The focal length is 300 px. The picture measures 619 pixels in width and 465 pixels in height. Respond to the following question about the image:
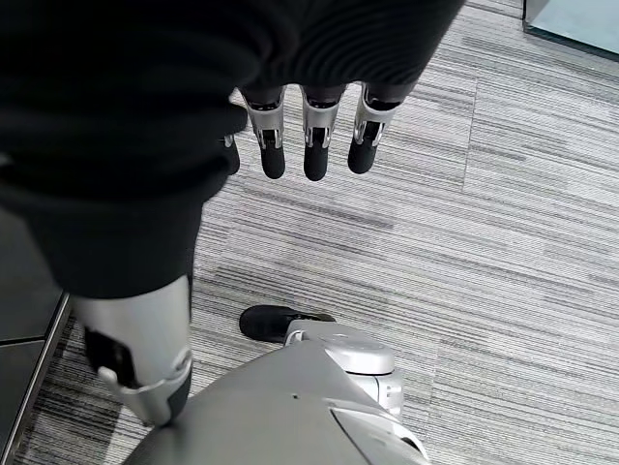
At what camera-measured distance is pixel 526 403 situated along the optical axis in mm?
567

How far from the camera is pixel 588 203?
2.172 feet

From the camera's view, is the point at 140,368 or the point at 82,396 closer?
the point at 140,368

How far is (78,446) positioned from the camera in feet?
1.71

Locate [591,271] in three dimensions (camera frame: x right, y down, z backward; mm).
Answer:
(614, 51, -629)

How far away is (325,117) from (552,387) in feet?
2.33

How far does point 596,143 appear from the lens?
695 millimetres

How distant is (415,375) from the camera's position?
0.57 m

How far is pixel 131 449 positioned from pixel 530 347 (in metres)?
0.76

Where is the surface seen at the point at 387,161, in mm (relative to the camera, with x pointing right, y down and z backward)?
(200, -187, -663)

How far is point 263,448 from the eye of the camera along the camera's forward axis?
0.288 feet

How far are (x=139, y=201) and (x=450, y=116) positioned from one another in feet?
2.62

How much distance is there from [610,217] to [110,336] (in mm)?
942

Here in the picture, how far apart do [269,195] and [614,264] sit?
0.74 metres

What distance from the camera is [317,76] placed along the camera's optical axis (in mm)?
86

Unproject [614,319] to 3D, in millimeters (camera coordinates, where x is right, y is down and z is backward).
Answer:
(647, 146, -608)

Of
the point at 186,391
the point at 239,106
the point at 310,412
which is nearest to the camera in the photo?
the point at 239,106

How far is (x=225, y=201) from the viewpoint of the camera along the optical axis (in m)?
0.63

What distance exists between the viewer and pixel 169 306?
0.230ft

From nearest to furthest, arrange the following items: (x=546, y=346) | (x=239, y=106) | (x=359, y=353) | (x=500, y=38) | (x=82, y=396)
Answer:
(x=239, y=106)
(x=359, y=353)
(x=82, y=396)
(x=546, y=346)
(x=500, y=38)

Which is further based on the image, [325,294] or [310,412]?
[325,294]

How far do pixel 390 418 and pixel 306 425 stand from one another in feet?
0.17

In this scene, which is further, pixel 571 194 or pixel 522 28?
pixel 522 28
